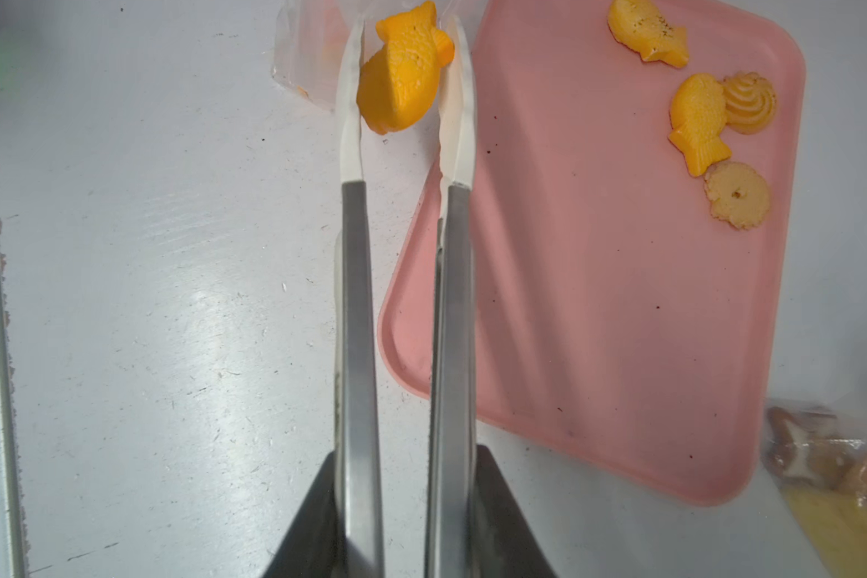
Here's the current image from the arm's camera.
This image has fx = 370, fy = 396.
quick depth q: does the orange fish cookie need to go farther from the cam or closer to the cam to get to the pink tray at (x=602, y=315)?
Farther.
For the orange fish cookie, the stationary target, which direction must the pink tray at (x=602, y=315) be moved horizontally in the image?
Left.
Quick one: the orange fish cookie wider than 7 cm?
No.
If someone slid the orange fish cookie over to the pink tray at (x=602, y=315), would it travel up or down in the frame?
Down.
